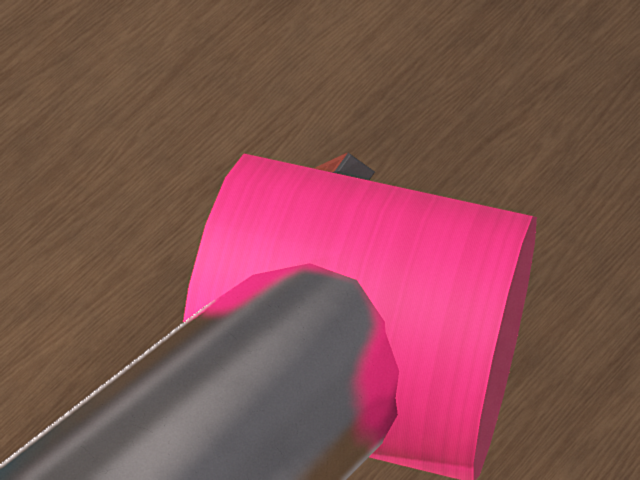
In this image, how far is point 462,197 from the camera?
7.727 feet

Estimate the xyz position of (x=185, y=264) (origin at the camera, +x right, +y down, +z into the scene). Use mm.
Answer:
(-167, 30, 2293)

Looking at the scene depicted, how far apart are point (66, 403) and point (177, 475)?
160.1cm

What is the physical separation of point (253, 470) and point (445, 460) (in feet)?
0.367

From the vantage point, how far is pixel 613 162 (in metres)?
2.389

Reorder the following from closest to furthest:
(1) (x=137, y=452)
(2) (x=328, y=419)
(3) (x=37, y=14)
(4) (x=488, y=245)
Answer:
(1) (x=137, y=452) < (2) (x=328, y=419) < (4) (x=488, y=245) < (3) (x=37, y=14)

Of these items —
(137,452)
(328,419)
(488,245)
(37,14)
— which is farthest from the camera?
(37,14)

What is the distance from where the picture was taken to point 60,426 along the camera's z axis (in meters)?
0.606

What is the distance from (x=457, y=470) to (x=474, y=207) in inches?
3.99

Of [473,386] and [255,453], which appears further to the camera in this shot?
[473,386]

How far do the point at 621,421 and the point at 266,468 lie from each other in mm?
1576

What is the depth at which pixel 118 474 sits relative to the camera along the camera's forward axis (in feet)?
1.906

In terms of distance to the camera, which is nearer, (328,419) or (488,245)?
(328,419)

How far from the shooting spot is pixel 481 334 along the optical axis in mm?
675

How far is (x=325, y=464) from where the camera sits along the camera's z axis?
2.127ft

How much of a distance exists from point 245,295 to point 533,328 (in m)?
1.582

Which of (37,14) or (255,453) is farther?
(37,14)

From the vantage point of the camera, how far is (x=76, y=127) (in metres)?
2.435

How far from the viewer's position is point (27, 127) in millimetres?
2436

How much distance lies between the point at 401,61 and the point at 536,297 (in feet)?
1.399

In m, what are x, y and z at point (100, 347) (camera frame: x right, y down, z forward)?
(-0.263, 0.129, 2.217)

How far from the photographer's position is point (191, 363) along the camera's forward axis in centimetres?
63.1

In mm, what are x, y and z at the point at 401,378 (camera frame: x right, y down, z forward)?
(30, 51, 683)
